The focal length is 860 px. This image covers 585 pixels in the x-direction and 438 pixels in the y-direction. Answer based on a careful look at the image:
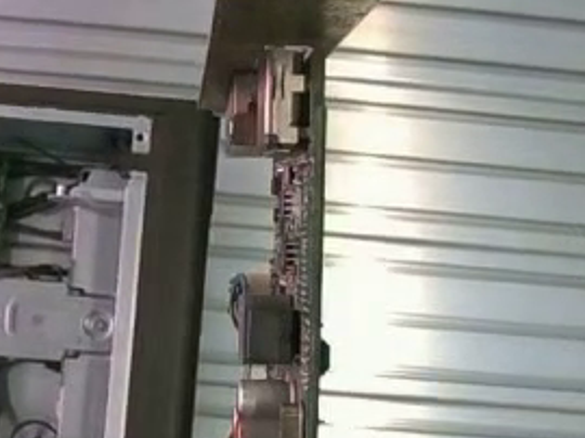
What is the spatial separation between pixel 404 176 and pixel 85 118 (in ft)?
0.94

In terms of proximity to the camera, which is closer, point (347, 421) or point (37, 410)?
point (37, 410)

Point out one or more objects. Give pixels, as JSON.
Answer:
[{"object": "gpu", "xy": [274, 343]}]

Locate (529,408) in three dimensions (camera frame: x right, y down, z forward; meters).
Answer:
(0.182, 0.147, 0.665)

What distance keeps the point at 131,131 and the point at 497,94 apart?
1.082ft

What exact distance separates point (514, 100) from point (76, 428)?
0.42 meters

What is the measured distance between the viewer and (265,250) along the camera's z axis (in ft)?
2.12

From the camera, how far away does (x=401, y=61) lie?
689 millimetres

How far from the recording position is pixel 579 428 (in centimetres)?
66.8

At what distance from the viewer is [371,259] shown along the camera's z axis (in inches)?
26.12

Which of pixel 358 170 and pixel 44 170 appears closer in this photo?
pixel 44 170

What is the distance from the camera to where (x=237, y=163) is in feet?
2.13

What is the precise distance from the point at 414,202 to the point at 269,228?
11.5cm

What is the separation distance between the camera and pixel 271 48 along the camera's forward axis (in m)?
0.14

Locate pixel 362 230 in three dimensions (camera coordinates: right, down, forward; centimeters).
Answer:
(5.3, 1.0, 66.6)

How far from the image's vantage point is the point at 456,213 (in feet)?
2.22

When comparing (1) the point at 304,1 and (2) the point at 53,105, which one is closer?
(1) the point at 304,1

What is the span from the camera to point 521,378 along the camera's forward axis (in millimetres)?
667
